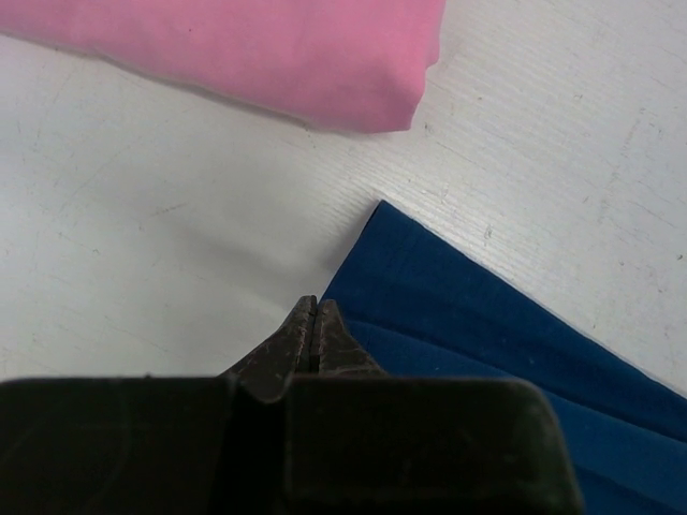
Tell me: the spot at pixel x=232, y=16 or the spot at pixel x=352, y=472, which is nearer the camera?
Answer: The spot at pixel x=352, y=472 is closer.
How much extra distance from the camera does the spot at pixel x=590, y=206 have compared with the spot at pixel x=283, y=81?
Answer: Looks like 52 millimeters.
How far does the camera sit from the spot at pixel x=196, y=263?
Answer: 215 millimeters, roughly.
